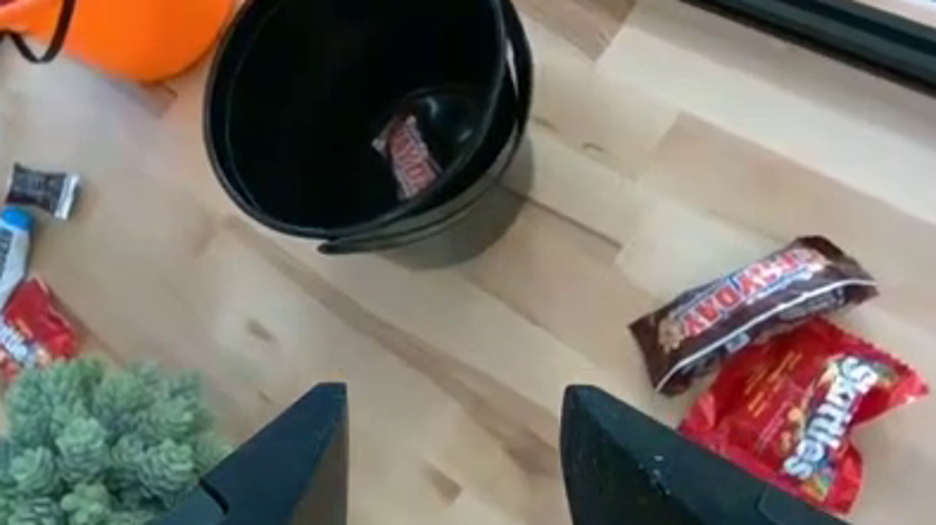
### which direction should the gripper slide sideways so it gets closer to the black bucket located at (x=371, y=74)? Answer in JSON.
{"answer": "left"}

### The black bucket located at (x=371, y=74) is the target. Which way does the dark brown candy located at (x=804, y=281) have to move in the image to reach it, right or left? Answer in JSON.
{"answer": "left"}

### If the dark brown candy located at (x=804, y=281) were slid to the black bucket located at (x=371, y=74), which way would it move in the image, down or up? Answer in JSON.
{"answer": "up"}

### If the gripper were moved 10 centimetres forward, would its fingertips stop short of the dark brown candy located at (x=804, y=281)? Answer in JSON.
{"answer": true}

